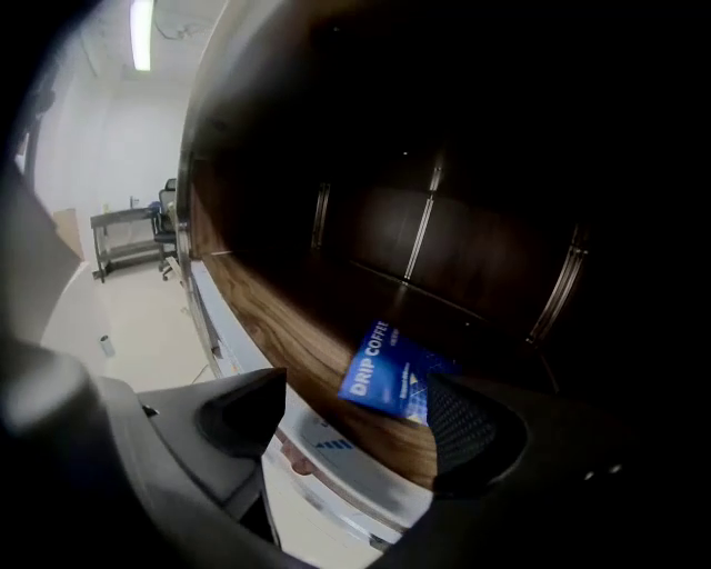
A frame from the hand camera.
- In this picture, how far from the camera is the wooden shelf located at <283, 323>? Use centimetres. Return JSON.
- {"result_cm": 18.5}
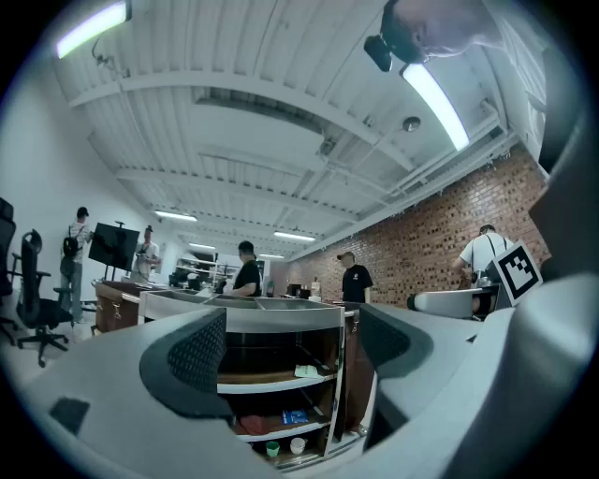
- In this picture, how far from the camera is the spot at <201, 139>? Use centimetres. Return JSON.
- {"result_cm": 126.0}
